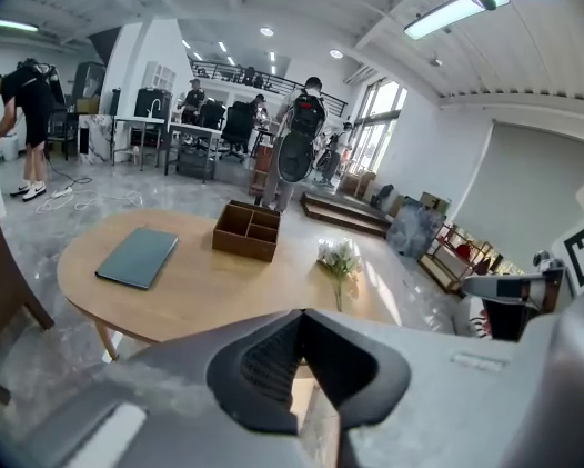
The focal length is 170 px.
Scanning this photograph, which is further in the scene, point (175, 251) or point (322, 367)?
point (175, 251)

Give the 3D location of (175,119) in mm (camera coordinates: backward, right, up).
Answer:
(-2363, -2180, 2091)

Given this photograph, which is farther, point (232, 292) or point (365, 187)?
point (365, 187)

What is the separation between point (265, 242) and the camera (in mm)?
492

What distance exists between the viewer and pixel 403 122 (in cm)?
272.2

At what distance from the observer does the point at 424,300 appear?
133.5 cm

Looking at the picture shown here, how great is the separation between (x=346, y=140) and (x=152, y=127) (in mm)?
3637

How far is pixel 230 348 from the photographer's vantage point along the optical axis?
0.066m

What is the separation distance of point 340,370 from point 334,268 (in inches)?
19.81

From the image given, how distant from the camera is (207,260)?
44.6 centimetres

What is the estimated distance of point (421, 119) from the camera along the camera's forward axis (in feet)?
7.588

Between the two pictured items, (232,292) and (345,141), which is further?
(345,141)

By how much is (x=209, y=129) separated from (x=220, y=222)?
2229 mm

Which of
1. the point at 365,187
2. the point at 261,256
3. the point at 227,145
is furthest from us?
the point at 365,187

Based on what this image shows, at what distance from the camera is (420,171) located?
2.417m

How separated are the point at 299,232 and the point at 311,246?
3.592 ft

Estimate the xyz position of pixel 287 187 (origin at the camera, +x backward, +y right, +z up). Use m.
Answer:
(-1.709, -0.054, 0.489)

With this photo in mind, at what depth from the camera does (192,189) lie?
6.380 feet

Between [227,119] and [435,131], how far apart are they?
12.464 ft

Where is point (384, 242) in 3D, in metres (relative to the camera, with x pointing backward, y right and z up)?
(-2.341, 1.401, -0.147)

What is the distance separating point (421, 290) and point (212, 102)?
4297 millimetres

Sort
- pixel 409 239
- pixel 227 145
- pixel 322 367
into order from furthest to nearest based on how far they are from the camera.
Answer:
pixel 227 145 → pixel 409 239 → pixel 322 367

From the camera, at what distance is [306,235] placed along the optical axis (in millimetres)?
1803
